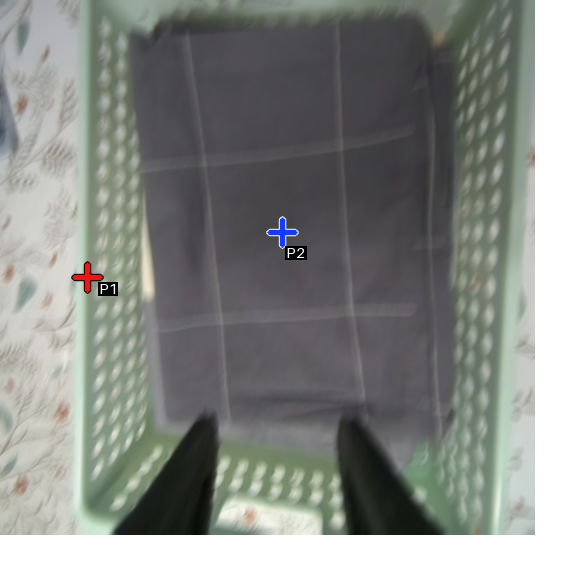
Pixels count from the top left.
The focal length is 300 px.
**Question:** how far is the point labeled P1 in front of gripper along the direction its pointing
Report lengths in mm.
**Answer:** 103

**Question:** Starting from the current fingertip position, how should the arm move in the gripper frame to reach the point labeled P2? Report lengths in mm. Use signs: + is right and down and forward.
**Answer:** [-1, -18, +119]

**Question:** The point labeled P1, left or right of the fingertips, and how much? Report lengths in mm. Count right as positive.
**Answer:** -125

